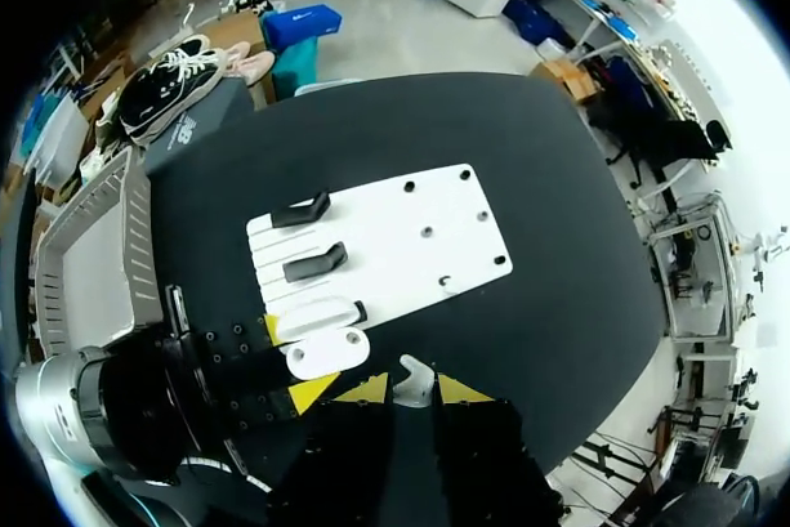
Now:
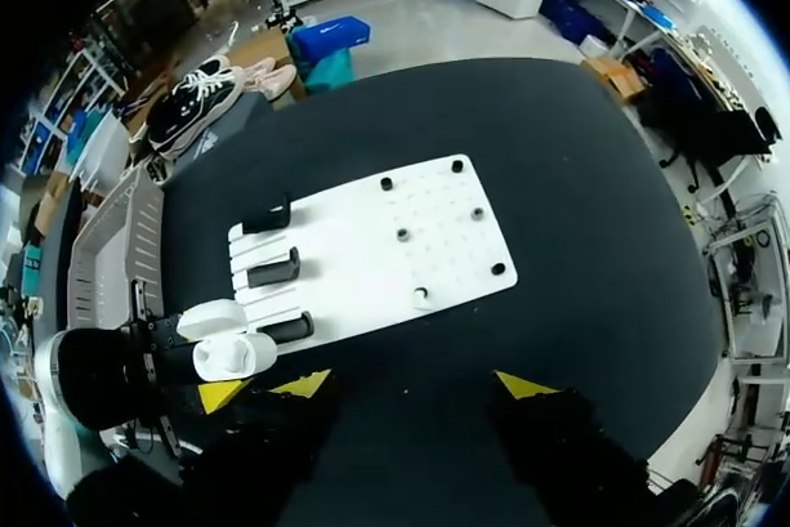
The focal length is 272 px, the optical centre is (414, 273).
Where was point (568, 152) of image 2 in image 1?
[545, 165]
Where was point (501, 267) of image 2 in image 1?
[502, 259]
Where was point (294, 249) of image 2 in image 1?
[340, 243]
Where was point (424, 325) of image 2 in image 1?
[444, 307]
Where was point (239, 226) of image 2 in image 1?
[261, 219]
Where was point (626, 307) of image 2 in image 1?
[589, 289]
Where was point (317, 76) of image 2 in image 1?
[284, 64]
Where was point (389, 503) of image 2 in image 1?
[425, 469]
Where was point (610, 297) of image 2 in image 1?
[577, 281]
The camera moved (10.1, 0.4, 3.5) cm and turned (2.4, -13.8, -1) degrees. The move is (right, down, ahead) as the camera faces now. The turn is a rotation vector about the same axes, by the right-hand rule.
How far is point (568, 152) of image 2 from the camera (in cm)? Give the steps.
Match in image 1: (545, 165)
Lens distortion: too large to triangulate
Depth: about 30.4 cm
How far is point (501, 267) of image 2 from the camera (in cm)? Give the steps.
Match in image 1: (502, 259)
Lens distortion: small
Corrected for the turn = (502, 259) rotated by (-2.4, 13.8, 1) degrees = (582, 272)
Parallax in x = 582 - 501 = 81 px
Pixels from centre = 582 - 414 = 168 px
Depth = (focal length * move right - pixels from centre * move ahead) / parallax = (272 * 10.1 - 168 * 3.5) / 81 = (2747.2 - 588) / 81 = 2159.2 / 81 = 26.7 cm
